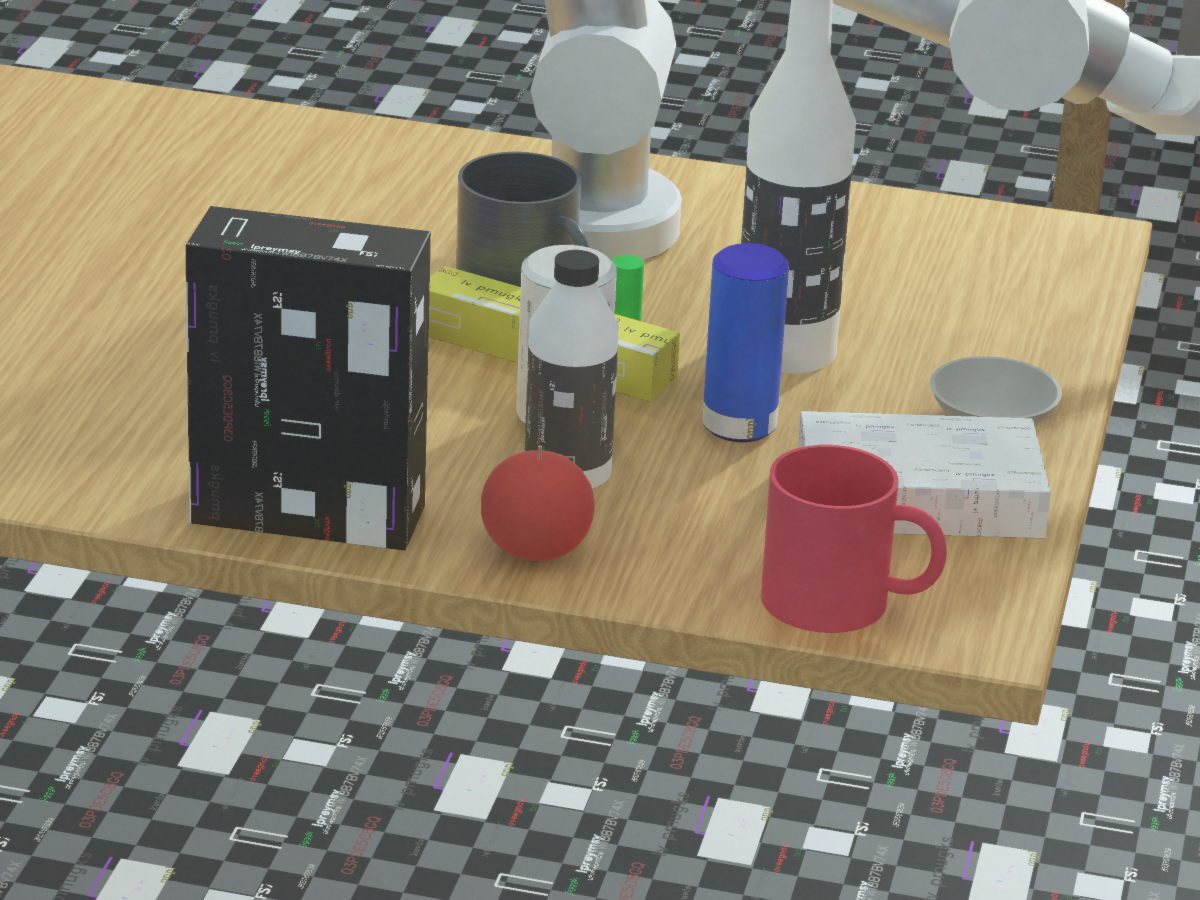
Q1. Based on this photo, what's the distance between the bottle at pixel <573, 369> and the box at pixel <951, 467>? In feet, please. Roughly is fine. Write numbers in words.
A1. One foot.

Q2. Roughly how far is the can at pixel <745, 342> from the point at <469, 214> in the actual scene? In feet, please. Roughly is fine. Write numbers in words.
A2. One foot.

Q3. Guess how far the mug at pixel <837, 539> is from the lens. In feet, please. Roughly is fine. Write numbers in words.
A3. Seven feet.

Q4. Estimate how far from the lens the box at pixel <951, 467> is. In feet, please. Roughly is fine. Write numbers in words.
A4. Eight feet.

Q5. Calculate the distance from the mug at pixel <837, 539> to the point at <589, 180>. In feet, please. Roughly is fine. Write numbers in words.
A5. Two feet.

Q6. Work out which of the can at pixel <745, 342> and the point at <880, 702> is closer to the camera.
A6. The can at pixel <745, 342>.

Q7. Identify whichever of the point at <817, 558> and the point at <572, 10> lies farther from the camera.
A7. The point at <572, 10>.

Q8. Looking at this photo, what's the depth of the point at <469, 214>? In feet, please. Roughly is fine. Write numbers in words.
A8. Nine feet.

